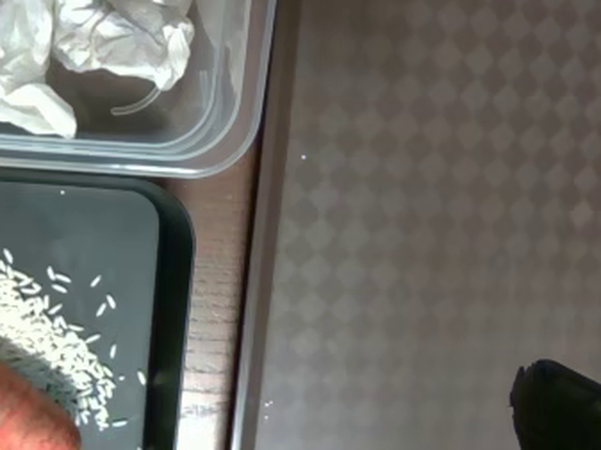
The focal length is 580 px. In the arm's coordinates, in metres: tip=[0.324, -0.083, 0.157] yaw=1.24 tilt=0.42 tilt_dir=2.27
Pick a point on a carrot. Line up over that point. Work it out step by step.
Carrot: at (24, 424)
Spot straight below the gripper: (150, 231)
Offset right in the image: about -0.052 m
Offset up in the image: about -0.071 m
Image right, in the arm's axes = (cos(yaw), sin(yaw)) = (cos(1.24), sin(1.24)) = (0.325, 0.946)
Image up, in the arm's axes = (-sin(yaw), cos(yaw)) = (-0.946, 0.325)
Move = offset right * image right + offset up * image up = -0.052 * (0.325, 0.946) + (-0.071) * (-0.946, 0.325) = (0.050, -0.072) m
Goal = tip + move = (0.324, -0.083) + (0.050, -0.072) = (0.374, -0.155) m
Length of the move = sqrt(0.050^2 + (-0.072)^2) = 0.088 m
Lined up before moving (within 0.02 m)? 0.088 >= 0.02, so no
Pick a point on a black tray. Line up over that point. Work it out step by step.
Black tray: at (95, 225)
Spot straight below the gripper: (150, 231)
Offset right in the image: about -0.023 m
Offset up in the image: about 0.004 m
Image right, in the arm's axes = (cos(yaw), sin(yaw)) = (cos(1.24), sin(1.24)) = (0.325, 0.946)
Image up, in the arm's axes = (-sin(yaw), cos(yaw)) = (-0.946, 0.325)
Move = offset right * image right + offset up * image up = -0.023 * (0.325, 0.946) + 0.004 * (-0.946, 0.325) = (-0.011, -0.020) m
Goal = tip + move = (0.324, -0.083) + (-0.011, -0.020) = (0.313, -0.103) m
Length of the move = sqrt((-0.011)^2 + (-0.020)^2) = 0.023 m
Lined up before moving (within 0.02 m)? 0.023 >= 0.02, so no
